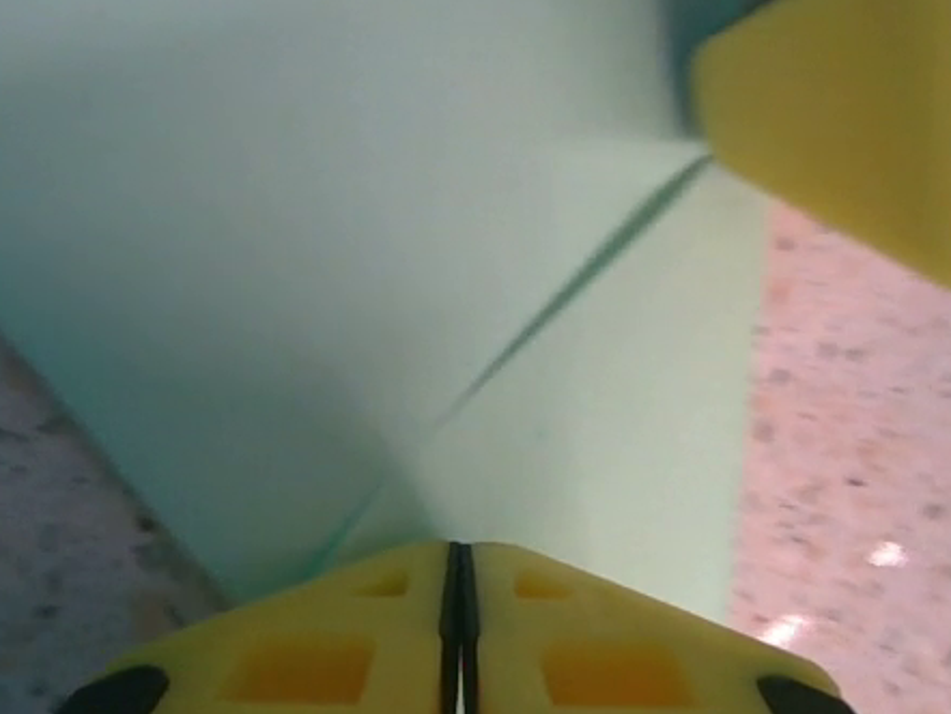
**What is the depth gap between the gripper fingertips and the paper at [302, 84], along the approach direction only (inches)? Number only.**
0.7

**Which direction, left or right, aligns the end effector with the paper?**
left

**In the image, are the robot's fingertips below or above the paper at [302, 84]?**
below

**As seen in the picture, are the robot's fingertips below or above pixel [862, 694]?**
above

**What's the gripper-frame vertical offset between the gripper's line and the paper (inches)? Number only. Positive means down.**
-2.0

